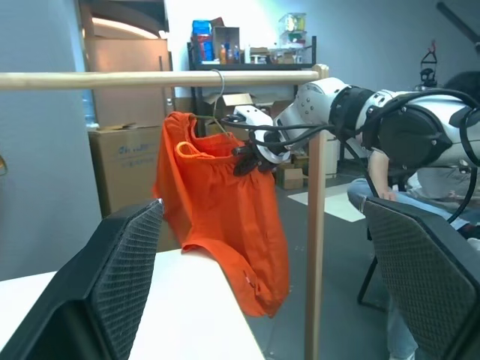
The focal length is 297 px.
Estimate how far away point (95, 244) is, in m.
0.069
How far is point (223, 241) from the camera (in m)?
0.578
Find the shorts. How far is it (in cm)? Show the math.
Position in the image: (220, 218)
Edges: (183, 252), (263, 172)
Size in the image = sqrt((263 - 183)^2 + (252 - 172)^2) = 113 px
True size: about 20.5 cm
Distance from the camera = focal length * true size / size in the image = 297 * 20.5 / 113 = 53.9 cm
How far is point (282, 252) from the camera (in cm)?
58.3
